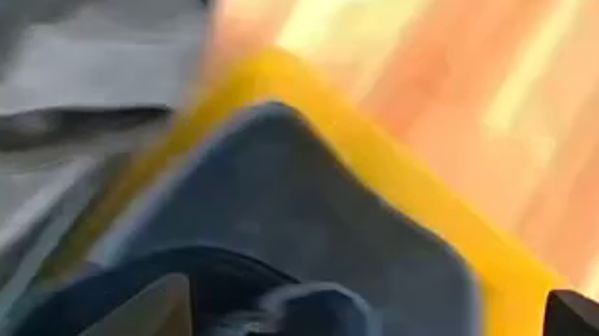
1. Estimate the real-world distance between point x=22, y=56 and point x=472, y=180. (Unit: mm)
233 millimeters
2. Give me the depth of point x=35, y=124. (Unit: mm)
253 millimeters
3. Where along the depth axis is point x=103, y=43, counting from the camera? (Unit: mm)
258 millimeters
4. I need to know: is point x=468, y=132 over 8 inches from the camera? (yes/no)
yes
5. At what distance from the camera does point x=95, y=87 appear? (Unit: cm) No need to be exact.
24 centimeters
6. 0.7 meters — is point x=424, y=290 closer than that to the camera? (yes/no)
yes
